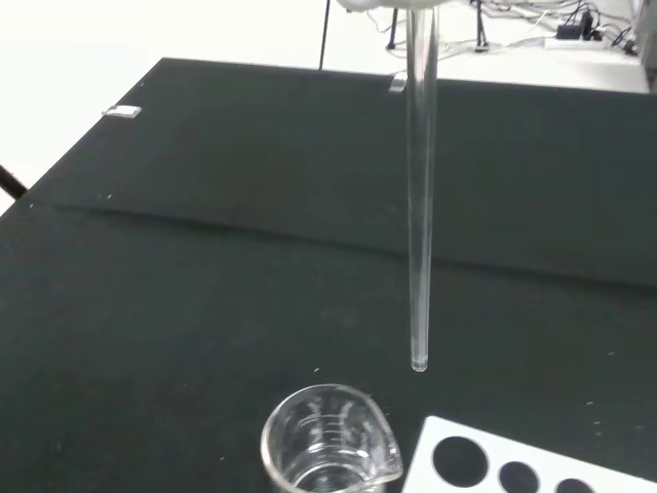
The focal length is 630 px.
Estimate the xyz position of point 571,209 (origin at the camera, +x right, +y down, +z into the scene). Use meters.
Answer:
(0.233, -0.037, 0.613)

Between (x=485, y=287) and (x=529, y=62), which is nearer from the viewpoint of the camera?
(x=485, y=287)

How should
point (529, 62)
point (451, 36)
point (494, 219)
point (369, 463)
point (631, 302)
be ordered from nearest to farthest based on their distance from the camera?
point (369, 463), point (631, 302), point (494, 219), point (529, 62), point (451, 36)

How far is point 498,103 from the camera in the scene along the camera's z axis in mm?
761

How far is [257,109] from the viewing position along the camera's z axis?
0.779 meters

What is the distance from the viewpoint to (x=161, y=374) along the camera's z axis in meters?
0.493

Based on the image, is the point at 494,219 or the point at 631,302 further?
the point at 494,219

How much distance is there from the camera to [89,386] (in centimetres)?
48.8

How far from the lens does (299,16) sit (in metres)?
2.630

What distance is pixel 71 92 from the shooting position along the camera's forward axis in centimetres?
212.6

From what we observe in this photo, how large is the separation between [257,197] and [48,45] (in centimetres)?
210.3

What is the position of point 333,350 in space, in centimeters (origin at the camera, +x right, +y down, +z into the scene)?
(0.1, 8.3, 50.3)

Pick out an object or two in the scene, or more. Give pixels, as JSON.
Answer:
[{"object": "rod", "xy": [419, 195]}]

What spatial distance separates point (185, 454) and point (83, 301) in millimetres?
189

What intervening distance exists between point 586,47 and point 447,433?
2.495m

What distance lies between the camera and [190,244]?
603 mm

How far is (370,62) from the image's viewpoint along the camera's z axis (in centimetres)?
240.7

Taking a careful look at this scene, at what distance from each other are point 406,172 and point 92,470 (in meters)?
0.412
